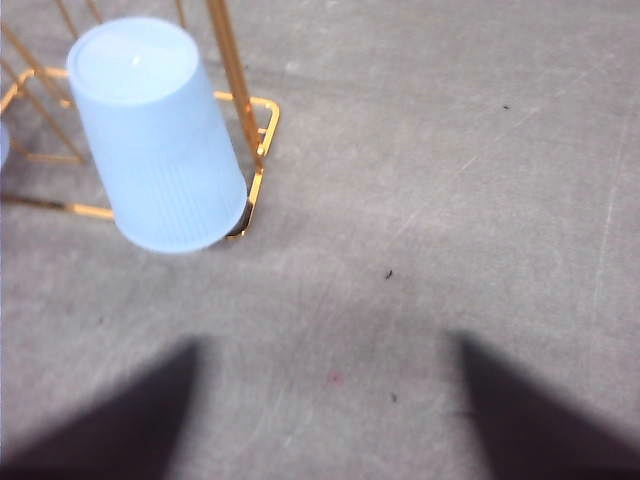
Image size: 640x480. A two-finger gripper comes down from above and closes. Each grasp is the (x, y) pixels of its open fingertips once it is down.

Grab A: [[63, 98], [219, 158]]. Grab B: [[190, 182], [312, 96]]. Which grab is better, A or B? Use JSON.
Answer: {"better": "A", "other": "misses"}

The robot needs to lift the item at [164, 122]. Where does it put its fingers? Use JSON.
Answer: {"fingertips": [[70, 155], [235, 86]]}

